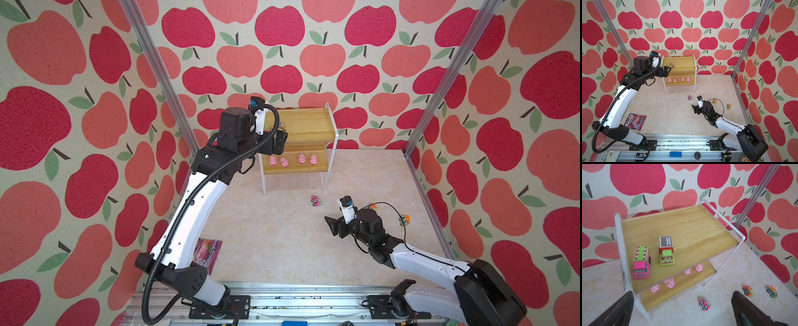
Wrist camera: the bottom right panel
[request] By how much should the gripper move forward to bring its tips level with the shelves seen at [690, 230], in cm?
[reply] 21.1 centimetres
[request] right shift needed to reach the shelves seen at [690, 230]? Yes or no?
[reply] yes
